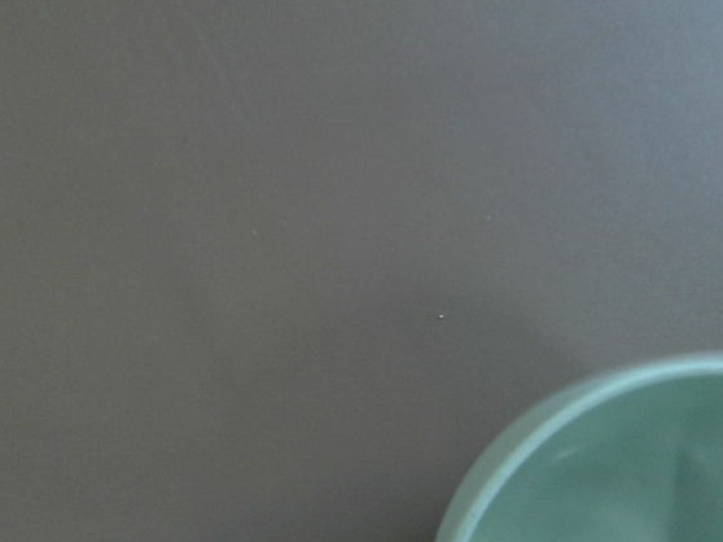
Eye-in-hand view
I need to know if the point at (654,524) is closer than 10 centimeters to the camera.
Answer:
no
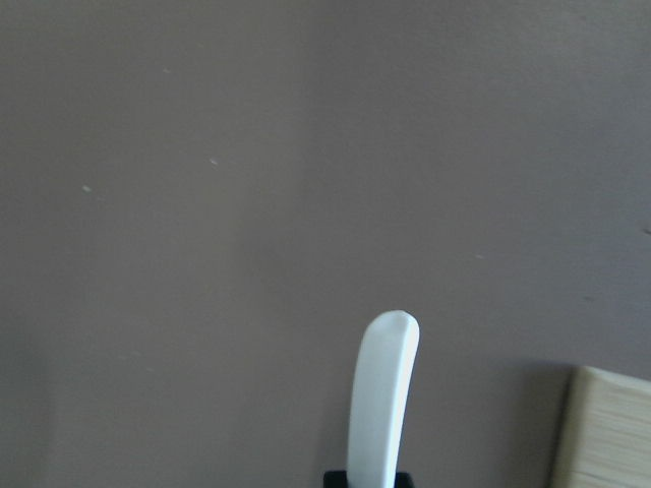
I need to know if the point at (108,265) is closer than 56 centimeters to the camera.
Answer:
yes
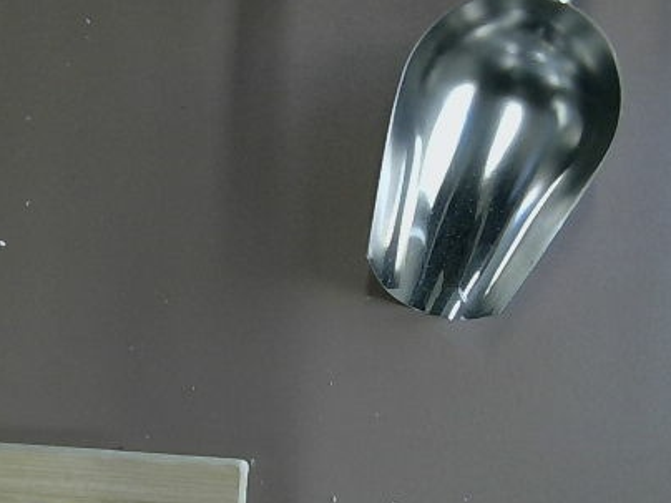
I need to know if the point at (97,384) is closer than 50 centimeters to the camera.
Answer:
yes
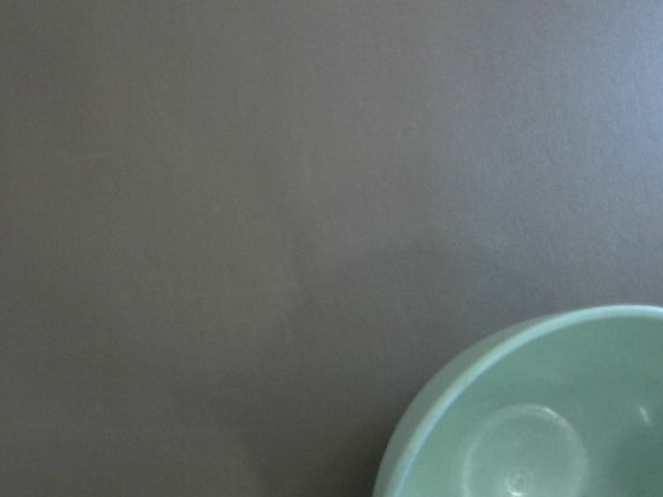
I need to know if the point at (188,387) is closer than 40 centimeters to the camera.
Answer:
yes
